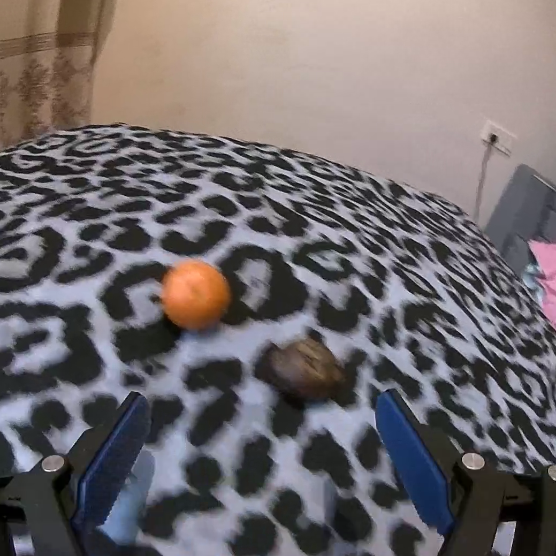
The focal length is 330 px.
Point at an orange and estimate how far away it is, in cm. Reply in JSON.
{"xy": [196, 291], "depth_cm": 18.0}
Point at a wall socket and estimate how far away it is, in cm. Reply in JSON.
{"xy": [505, 141], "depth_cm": 95.7}
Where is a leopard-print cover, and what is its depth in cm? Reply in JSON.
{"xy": [5, 320], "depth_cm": 15.8}
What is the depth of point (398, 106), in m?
0.933
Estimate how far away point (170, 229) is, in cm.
24.7
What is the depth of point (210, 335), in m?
0.198
